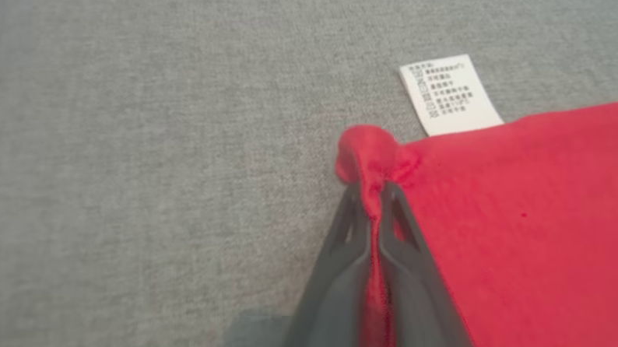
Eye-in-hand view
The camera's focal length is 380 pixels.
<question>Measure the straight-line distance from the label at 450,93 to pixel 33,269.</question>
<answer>roughly 121 mm</answer>
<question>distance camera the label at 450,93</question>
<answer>roughly 123 mm</answer>
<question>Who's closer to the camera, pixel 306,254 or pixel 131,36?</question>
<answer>pixel 306,254</answer>
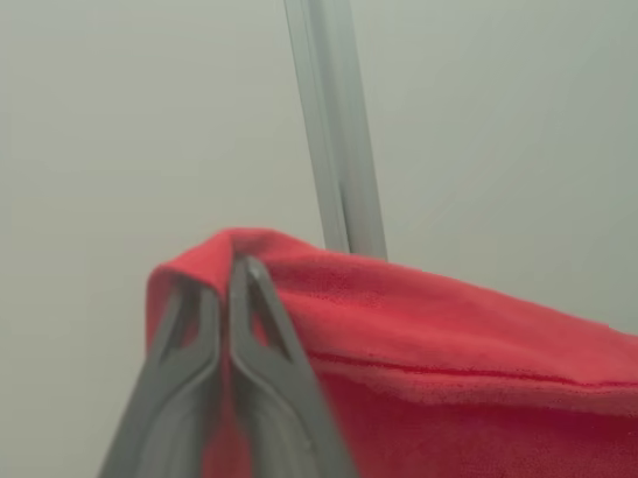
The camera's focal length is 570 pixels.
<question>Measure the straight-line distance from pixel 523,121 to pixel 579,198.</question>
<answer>roughly 122 mm</answer>
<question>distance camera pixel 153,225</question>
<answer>roughly 489 mm</answer>
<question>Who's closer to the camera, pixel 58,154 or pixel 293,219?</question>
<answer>pixel 58,154</answer>
